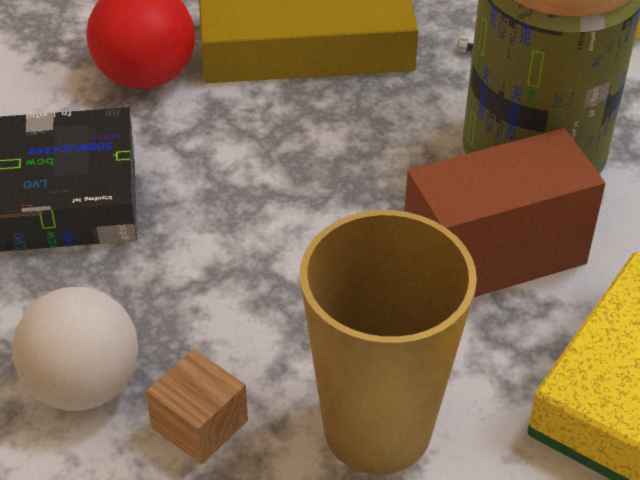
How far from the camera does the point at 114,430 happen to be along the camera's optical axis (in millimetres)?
612

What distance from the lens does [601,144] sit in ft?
2.290

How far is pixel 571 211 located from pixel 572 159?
0.086 ft

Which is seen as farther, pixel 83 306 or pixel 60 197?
pixel 60 197

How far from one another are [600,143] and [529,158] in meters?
0.064

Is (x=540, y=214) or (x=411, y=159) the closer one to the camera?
(x=540, y=214)

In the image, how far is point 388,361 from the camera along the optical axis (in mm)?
520

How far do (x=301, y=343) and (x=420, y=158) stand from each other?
146 millimetres

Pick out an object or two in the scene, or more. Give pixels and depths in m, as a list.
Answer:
- block (514,207): 0.629 m

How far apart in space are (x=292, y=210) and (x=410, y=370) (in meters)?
0.200

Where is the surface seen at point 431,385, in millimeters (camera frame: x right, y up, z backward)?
(46, -60, -547)

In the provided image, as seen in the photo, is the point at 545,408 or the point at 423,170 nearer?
the point at 545,408

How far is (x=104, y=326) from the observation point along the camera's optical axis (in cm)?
58.8

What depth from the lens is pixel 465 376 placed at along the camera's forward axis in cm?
63.4

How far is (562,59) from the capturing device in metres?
0.641

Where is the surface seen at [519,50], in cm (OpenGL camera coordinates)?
(9.7, 9.2, -64.6)

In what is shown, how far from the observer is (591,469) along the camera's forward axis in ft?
1.965

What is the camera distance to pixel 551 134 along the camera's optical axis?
2.177 feet
